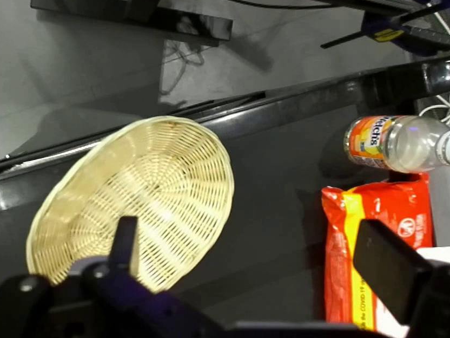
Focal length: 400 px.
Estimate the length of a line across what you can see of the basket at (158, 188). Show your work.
Physical span ≈ 18.6 cm
Opposite edges: (49, 194), (230, 209)
Span in pixels = sqrt((230 - 49)^2 + (209 - 194)^2) = 182 px
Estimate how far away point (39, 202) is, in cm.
44.4
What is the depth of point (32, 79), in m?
1.212
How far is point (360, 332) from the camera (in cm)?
9.3
